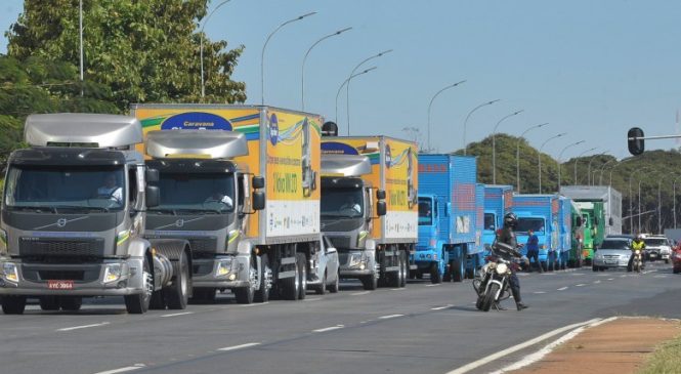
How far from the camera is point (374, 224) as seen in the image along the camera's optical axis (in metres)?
42.7

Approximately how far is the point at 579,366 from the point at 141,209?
1157cm

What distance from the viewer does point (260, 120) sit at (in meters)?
31.6

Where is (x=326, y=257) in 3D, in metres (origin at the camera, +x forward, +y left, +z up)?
(37.59, 0.31, -1.54)

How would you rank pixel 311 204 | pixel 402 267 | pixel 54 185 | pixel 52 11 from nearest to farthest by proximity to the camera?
pixel 54 185 < pixel 311 204 < pixel 402 267 < pixel 52 11

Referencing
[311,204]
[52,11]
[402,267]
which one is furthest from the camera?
[52,11]

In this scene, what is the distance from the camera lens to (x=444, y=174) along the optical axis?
1975 inches

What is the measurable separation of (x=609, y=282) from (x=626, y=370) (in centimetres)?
3412

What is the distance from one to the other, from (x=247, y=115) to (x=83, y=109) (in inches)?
641

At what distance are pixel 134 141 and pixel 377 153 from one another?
16.2 m

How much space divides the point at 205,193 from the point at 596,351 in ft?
40.8

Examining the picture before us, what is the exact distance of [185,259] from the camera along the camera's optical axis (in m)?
28.9

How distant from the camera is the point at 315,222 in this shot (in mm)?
36281

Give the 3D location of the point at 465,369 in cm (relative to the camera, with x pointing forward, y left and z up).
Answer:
(1655, -120, -175)

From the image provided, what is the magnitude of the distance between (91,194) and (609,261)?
5034 cm

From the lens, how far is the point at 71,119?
2708cm

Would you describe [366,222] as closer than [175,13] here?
Yes

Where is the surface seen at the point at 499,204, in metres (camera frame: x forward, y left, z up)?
(64.00, -5.89, -0.65)

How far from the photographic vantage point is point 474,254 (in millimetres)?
55438

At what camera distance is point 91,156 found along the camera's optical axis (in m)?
26.1

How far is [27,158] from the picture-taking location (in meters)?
26.0

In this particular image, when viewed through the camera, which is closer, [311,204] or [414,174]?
[311,204]

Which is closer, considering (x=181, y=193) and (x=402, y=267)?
(x=181, y=193)
